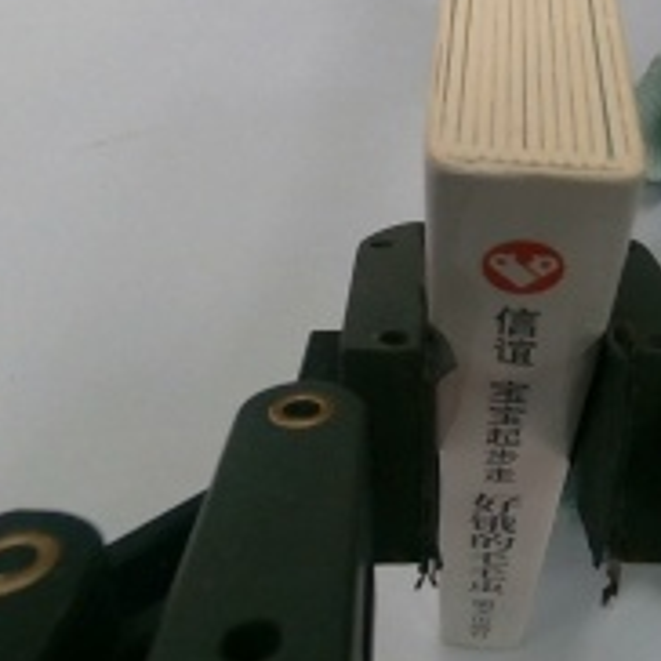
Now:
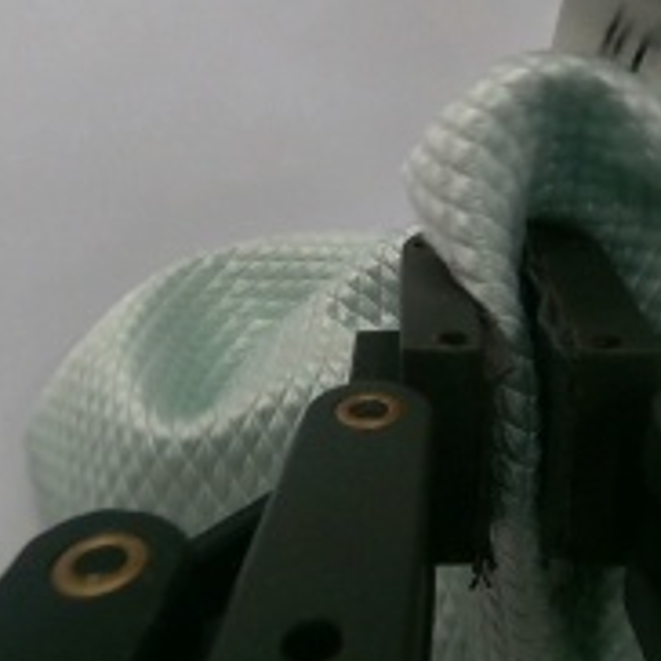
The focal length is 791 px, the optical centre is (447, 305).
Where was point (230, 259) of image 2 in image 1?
hidden
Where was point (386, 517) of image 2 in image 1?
on the gripper
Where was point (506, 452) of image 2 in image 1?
moved
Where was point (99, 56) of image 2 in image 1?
out of view
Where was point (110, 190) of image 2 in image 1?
out of view
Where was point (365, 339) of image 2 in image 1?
on the gripper
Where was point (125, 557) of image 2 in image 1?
on the gripper
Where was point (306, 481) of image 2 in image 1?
on the gripper
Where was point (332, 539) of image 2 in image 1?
on the gripper
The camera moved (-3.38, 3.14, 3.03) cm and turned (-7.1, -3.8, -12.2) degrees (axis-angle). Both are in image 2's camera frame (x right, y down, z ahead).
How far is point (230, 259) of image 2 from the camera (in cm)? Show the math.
Match in image 1: hidden, so can't triangulate
Depth: about 12.8 cm
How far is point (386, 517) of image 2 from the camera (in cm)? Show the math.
Match in image 1: it moves with the camera, so can't triangulate
Depth: about 6.3 cm
